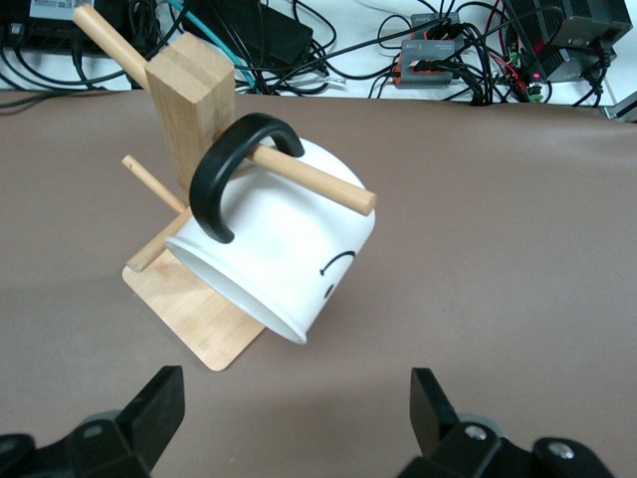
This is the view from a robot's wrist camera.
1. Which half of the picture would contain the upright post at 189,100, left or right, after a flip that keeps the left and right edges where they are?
left
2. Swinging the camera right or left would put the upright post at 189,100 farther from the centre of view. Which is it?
right
